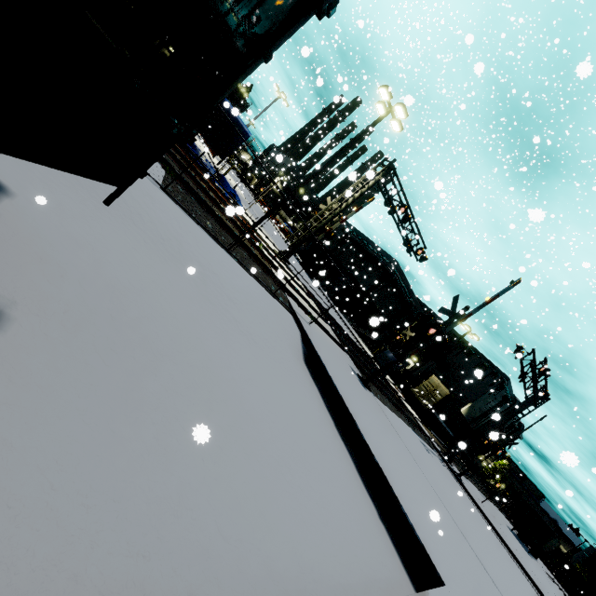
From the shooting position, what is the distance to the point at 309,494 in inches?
156

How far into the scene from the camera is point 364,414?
8.09 meters

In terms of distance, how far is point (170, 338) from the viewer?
12.0ft

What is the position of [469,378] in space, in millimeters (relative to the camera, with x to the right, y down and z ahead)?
(32648, 15306, 56625)

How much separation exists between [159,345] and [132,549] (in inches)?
76.6

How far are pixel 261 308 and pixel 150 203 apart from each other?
3.27 m

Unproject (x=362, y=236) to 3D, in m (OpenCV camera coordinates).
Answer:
(10.51, -10.05, 48.38)

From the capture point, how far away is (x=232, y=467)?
3.05 m

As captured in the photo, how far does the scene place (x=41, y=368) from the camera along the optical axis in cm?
209

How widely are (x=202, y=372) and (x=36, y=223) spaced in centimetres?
236

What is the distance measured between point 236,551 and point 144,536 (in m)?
0.87

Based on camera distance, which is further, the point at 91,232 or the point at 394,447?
the point at 394,447

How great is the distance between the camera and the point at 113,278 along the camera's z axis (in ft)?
11.4

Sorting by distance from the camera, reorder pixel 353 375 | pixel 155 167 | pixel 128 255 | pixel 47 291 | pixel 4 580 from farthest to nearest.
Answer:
pixel 353 375
pixel 155 167
pixel 128 255
pixel 47 291
pixel 4 580

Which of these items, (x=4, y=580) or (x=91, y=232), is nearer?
(x=4, y=580)

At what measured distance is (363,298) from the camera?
4462 centimetres

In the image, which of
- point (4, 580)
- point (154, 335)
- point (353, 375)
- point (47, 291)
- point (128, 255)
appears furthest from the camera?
point (353, 375)

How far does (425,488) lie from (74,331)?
9.38 metres

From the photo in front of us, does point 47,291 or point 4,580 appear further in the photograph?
point 47,291

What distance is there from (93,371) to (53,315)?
0.58 metres

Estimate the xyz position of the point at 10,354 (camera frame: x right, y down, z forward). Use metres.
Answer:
(-1.91, 0.38, 1.99)

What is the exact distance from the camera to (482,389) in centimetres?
5400

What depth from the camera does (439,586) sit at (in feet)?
15.0
